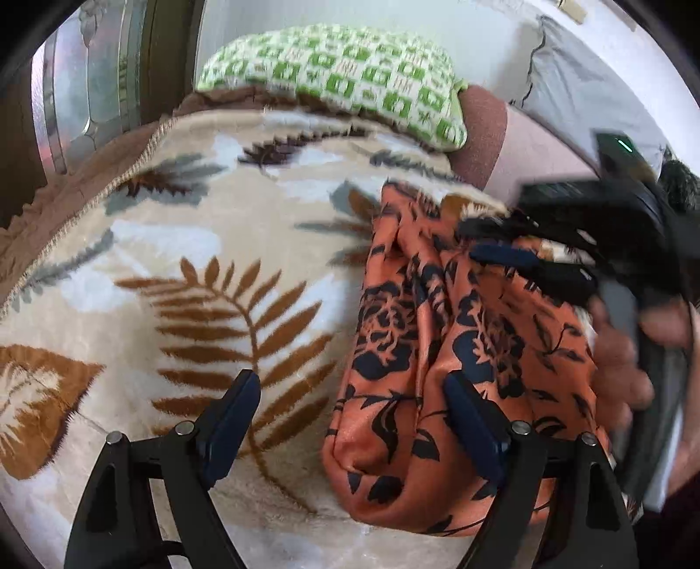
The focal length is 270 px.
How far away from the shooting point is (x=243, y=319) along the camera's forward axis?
157mm

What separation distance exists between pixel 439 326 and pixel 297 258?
11.6 centimetres

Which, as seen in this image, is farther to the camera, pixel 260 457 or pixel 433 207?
pixel 433 207

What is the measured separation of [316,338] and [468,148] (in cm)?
49.1

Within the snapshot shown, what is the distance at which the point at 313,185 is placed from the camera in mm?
265

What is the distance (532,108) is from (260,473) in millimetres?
788

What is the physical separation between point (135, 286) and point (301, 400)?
13.9 centimetres

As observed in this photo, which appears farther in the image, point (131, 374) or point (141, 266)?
point (141, 266)

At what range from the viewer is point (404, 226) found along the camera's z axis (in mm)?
193

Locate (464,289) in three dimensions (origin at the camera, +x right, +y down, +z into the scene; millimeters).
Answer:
(64, -7, 140)

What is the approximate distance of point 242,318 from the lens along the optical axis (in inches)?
6.20

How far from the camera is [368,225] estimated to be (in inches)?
9.69

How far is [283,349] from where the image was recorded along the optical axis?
15.3cm

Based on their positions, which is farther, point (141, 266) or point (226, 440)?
point (141, 266)

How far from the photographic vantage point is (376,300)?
0.522 feet

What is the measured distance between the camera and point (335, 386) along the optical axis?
14.8 cm

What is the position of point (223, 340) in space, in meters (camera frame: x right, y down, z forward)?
(-0.073, 0.023, 0.145)

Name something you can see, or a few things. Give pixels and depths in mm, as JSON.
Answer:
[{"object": "bunched orange floral-print garment", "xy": [438, 350], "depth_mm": 129}, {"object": "blanket", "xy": [175, 263], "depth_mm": 167}, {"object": "green-and-white checked woven pillow", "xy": [341, 75], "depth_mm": 309}]
